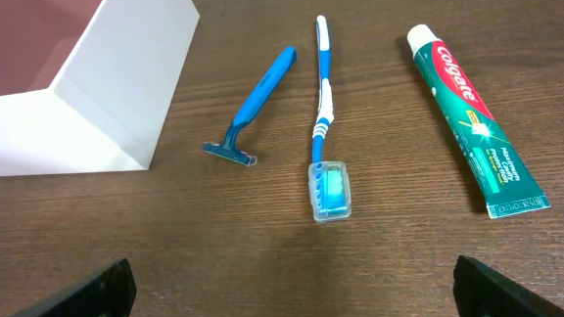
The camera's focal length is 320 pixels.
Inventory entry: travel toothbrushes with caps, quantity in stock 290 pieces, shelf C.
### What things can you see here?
I can see a blue razor, a capped toothbrush, a toothpaste tube, a white box and the dark tips of a gripper on a wooden surface.

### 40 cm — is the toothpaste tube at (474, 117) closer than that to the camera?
yes

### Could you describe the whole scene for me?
A few bathroom items are laid out on a brown wooden surface: a blue razor, a blue and white toothbrush with a clear cap over its head, and a green and red toothpaste tube. A white box with a pinkish inside sits at the top left. Two dark gripper tips show at the bottom corners.

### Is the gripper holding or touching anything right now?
No, nothing.

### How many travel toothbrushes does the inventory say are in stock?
The inventory lists 290 pieces in stock.

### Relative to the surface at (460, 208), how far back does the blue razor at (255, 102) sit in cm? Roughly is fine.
by 6 cm

